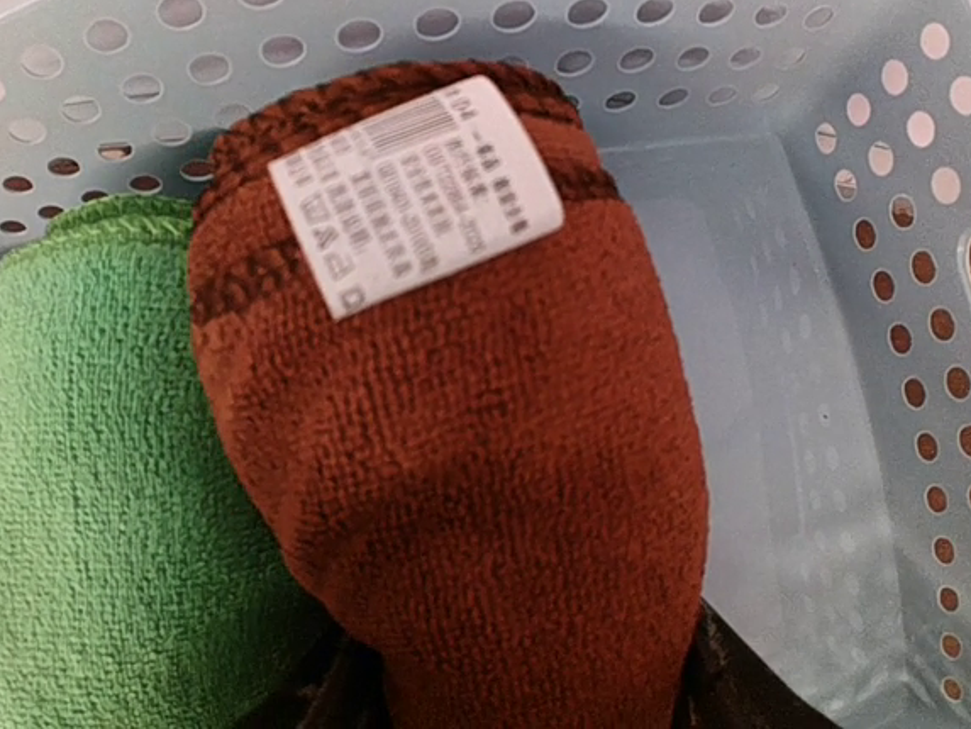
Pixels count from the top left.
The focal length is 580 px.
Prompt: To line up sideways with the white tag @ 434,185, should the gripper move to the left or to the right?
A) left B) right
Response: A) left

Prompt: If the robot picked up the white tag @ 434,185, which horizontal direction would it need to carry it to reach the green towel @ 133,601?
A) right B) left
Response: B) left

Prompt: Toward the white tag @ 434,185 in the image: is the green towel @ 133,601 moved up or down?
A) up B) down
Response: A) up

